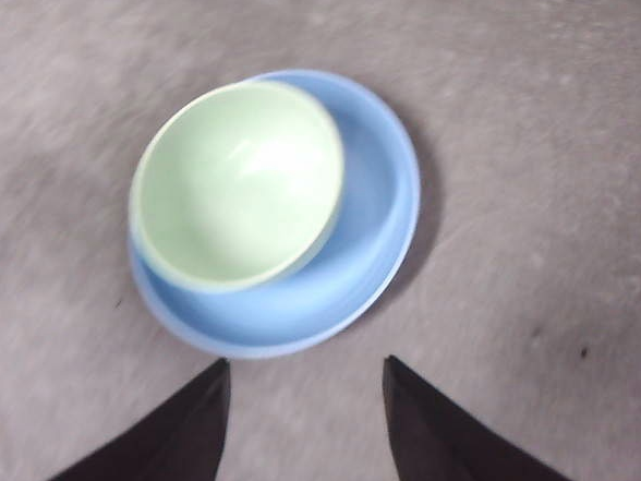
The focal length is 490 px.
Question: Is advancing the gripper 20 inches too little to take its fingertips up to the blue plate at pixel (x=289, y=314)?
Answer: No.

Question: Would the green bowl at pixel (x=238, y=180) be too far away for the gripper fingertips to reach if they can move at most 5 inches in a straight line?
Answer: Yes.

Question: Does the blue plate at pixel (x=289, y=314) sit left of your fingertips?
Answer: Yes.

Question: In the image, should the green bowl at pixel (x=238, y=180) move up or down to reach the blue plate at pixel (x=289, y=314)?
Answer: Down.

